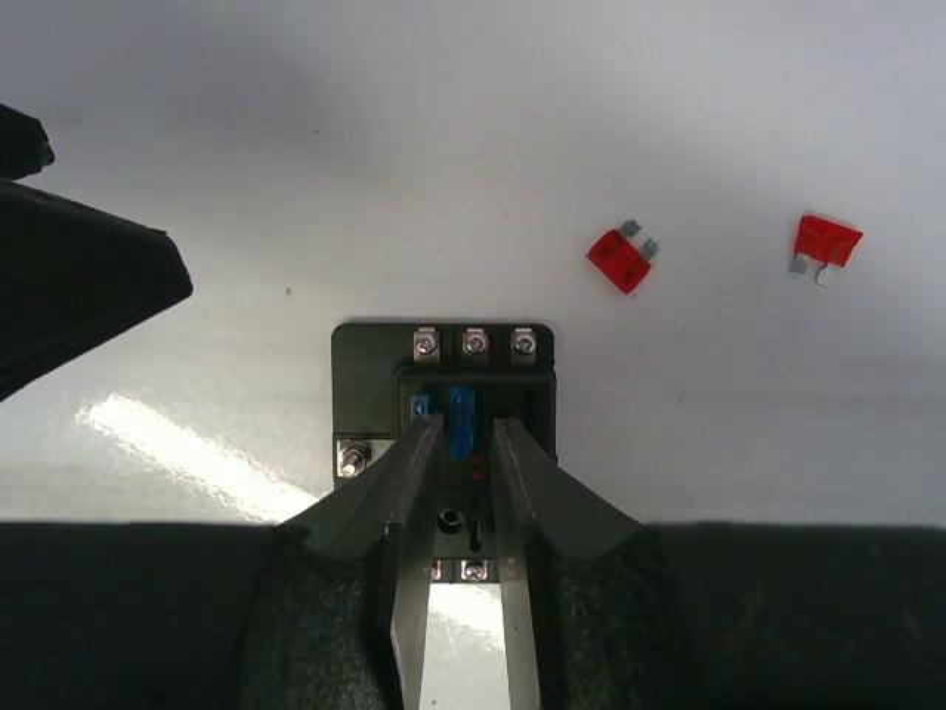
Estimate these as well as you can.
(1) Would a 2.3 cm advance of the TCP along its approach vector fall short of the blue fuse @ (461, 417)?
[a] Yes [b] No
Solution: b
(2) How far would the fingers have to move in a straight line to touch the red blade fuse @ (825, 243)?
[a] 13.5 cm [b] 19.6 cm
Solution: a
